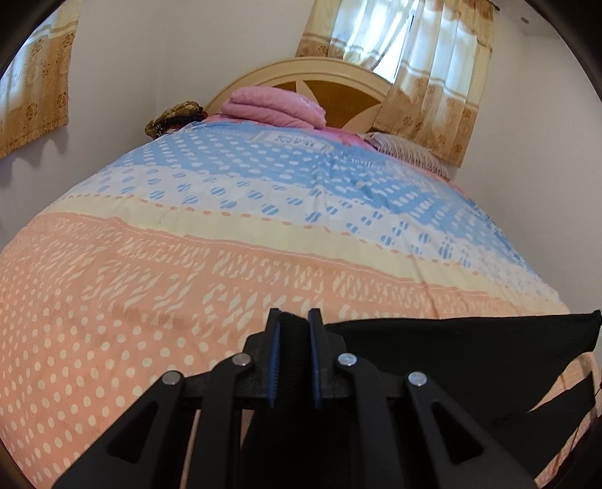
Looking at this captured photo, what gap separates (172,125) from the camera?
114.1 centimetres

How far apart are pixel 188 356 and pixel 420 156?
1586 millimetres

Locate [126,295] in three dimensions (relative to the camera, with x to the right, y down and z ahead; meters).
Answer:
(-0.172, 0.038, 0.190)

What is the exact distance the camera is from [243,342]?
19.2 cm

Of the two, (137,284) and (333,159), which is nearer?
(137,284)

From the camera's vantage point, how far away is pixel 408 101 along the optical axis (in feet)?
3.919

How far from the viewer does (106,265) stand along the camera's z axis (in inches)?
8.19

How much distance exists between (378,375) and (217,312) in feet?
0.577

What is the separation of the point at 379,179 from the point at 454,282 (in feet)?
1.483

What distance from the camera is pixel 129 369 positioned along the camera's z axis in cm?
13.9

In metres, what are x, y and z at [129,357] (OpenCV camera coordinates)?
(-0.140, 0.085, 0.146)

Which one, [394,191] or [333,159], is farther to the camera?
[333,159]

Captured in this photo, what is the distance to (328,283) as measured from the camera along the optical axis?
0.897ft

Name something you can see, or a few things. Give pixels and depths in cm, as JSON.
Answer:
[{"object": "folded pink blanket", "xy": [273, 105], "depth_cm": 102.9}, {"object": "headboard", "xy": [339, 81], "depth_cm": 120.4}]

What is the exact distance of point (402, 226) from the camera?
0.445 meters

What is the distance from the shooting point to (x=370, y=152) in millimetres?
1013

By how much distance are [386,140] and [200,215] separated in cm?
135.4

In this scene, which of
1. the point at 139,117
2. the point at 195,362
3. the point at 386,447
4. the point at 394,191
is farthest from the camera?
the point at 139,117
